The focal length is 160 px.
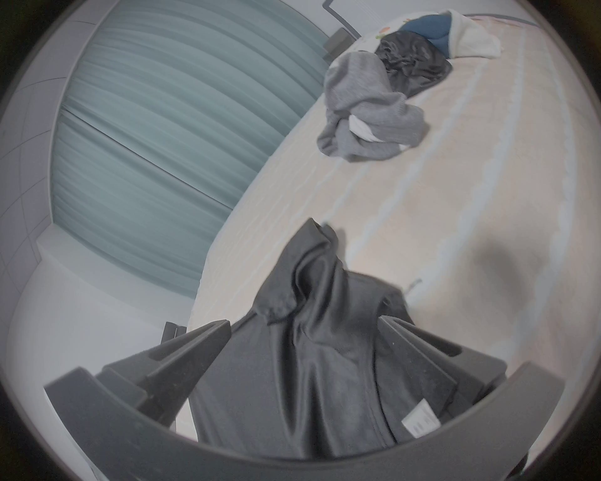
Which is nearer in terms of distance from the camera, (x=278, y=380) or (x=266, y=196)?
(x=278, y=380)

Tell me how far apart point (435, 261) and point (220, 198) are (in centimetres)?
153.3

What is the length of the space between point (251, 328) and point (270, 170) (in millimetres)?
678

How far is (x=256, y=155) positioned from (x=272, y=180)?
2.656ft

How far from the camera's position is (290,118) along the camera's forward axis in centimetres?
107.3

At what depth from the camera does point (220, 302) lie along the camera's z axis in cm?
43.3

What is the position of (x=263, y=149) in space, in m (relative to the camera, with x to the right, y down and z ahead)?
(-0.292, -0.730, 1.179)

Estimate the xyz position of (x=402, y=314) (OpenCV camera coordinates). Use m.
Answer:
(0.077, 0.055, 0.103)

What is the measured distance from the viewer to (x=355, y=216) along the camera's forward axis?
0.611 ft

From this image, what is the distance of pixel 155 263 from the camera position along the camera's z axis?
1588 millimetres

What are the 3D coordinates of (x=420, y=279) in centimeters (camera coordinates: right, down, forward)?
(9.3, 2.9, 10.5)

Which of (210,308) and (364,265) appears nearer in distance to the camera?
(364,265)

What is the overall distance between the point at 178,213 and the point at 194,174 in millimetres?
420

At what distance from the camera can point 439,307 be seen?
0.086 meters

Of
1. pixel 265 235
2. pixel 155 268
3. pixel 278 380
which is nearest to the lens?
pixel 278 380

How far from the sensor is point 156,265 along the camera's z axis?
1599mm

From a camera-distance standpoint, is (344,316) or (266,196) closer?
(344,316)

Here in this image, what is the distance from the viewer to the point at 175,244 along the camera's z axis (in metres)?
1.497

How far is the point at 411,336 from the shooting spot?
2.38 inches

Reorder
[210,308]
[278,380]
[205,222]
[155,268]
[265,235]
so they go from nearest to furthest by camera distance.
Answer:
[278,380]
[265,235]
[210,308]
[205,222]
[155,268]

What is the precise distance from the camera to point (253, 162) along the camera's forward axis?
1.220 meters

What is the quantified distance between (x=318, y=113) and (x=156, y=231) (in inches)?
71.74

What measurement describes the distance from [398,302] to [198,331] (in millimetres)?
133
